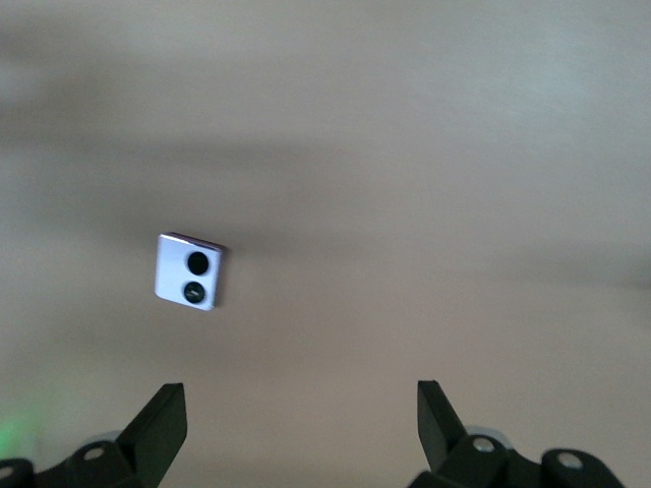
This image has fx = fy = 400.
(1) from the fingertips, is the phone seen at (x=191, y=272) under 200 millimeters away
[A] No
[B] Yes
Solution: A
